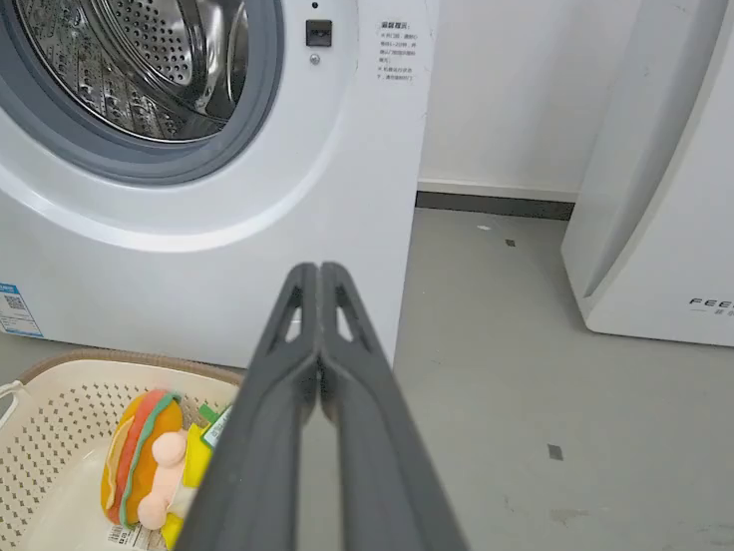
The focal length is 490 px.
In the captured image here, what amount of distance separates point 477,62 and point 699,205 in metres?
0.432

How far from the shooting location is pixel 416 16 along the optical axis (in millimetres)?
377

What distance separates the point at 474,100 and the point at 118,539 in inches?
34.34

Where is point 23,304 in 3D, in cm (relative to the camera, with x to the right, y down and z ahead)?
(-49.8, 4.4, 65.9)

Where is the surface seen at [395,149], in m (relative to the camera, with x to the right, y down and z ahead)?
(0.025, -0.117, 0.452)

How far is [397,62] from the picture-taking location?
0.400 metres

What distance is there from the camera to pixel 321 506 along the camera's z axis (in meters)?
0.587

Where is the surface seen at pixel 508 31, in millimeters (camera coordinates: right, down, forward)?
(238, -414, 836)

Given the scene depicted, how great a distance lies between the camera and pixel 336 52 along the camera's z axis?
41.6cm

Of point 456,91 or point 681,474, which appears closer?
point 681,474

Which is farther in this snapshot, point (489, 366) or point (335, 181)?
point (489, 366)

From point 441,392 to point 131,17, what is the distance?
2.433 feet

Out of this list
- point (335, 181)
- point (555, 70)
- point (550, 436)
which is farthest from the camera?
point (555, 70)

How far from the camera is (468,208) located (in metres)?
1.068

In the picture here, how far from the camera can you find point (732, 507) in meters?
0.626

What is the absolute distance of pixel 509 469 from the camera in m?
0.645

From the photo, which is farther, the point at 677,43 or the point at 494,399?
the point at 494,399

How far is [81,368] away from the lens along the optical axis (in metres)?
0.545

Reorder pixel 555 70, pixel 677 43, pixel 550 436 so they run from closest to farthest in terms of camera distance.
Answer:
pixel 677 43
pixel 550 436
pixel 555 70

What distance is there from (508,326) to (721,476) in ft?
1.054

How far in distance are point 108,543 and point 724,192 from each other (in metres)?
0.819

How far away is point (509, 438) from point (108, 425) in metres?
0.521

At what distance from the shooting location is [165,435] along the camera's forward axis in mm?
511
